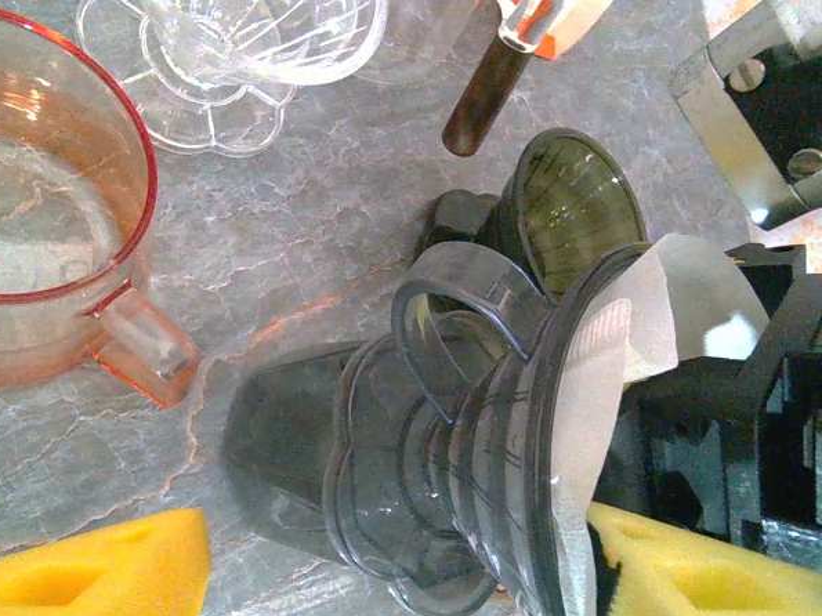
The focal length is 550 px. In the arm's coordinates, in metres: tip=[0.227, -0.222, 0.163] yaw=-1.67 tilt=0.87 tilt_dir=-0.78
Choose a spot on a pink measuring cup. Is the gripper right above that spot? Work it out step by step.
Pink measuring cup: pixel (35, 207)
Where the gripper would land: (156, 480)
Offset right in the image ≈ -0.052 m
Offset up in the image ≈ 0.104 m
Image right, in the arm's axes = (cos(yaw), sin(yaw)) = (cos(-1.67), sin(-1.67)) = (-0.099, -0.995)
Image up, in the arm's axes = (-sin(yaw), cos(yaw)) = (0.995, -0.099)
Move = offset right × image right + offset up × image up = -0.052 × (-0.099, -0.995) + 0.104 × (0.995, -0.099) = (0.109, 0.041) m
New position = tip + move = (0.227, -0.222) + (0.109, 0.041) = (0.336, -0.181) m
Distance to move = √(0.109² + 0.041²) = 0.116 m
Lined up (within 0.02 m)? 0.116 ≥ 0.02, so no
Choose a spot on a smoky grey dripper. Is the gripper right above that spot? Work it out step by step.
Smoky grey dripper: pixel (463, 470)
Where the gripper would land: (156, 480)
Offset right in the image ≈ 0.032 m
Offset up in the image ≈ 0.008 m
Image right, in the arm's axes = (cos(yaw), sin(yaw)) = (cos(-1.67), sin(-1.67)) = (-0.099, -0.995)
Image up, in the arm's axes = (-sin(yaw), cos(yaw)) = (0.995, -0.099)
Move = offset right × image right + offset up × image up = 0.032 × (-0.099, -0.995) + 0.008 × (0.995, -0.099) = (0.005, -0.033) m
New position = tip + move = (0.227, -0.222) + (0.005, -0.033) = (0.232, -0.255) m
Distance to move = √(0.005² + (-0.033)²) = 0.033 m
Lined up (within 0.02 m)? 0.033 ≥ 0.02, so no
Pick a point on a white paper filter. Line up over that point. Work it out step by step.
White paper filter: pixel (656, 311)
Where the gripper would land: (156, 480)
Offset right in the image ≈ 0.036 m
Offset up in the image ≈ 0.037 m
Image right, in the arm's axes = (cos(yaw), sin(yaw)) = (cos(-1.67), sin(-1.67)) = (-0.099, -0.995)
Image up, in the arm's axes = (-sin(yaw), cos(yaw)) = (0.995, -0.099)
Move = offset right × image right + offset up × image up = 0.036 × (-0.099, -0.995) + 0.037 × (0.995, -0.099) = (0.033, -0.039) m
New position = tip + move = (0.227, -0.222) + (0.033, -0.039) = (0.260, -0.261) m
Distance to move = √(0.033² + (-0.039)²) = 0.051 m
Lined up before moving (within 0.02 m)? 0.051 ≥ 0.02, so no
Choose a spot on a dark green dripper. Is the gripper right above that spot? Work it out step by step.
Dark green dripper: pixel (574, 194)
Where the gripper would land: (156, 480)
Offset right in the image ≈ 0.195 m
Offset up in the image ≈ 0.146 m
Image right, in the arm's axes = (cos(yaw), sin(yaw)) = (cos(-1.67), sin(-1.67)) = (-0.099, -0.995)
Image up, in the arm's axes = (-sin(yaw), cos(yaw)) = (0.995, -0.099)
Move = offset right × image right + offset up × image up = 0.195 × (-0.099, -0.995) + 0.146 × (0.995, -0.099) = (0.126, -0.208) m
New position = tip + move = (0.227, -0.222) + (0.126, -0.208) = (0.353, -0.430) m
Distance to move = √(0.126² + (-0.208)²) = 0.243 m
Lined up (within 0.02 m)? 0.243 ≥ 0.02, so no
